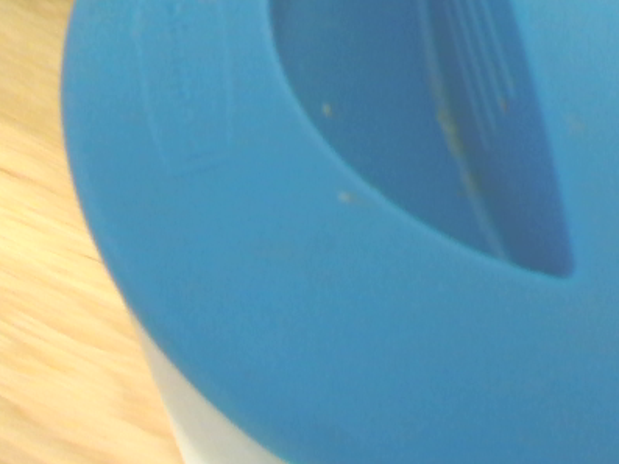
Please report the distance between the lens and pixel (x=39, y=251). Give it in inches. 15.2in
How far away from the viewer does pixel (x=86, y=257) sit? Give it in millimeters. 385mm
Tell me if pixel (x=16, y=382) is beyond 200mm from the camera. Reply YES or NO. YES
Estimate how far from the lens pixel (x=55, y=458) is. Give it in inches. 14.2in
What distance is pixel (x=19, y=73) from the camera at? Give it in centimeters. 41.1cm
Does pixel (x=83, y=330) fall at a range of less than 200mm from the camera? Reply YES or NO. NO
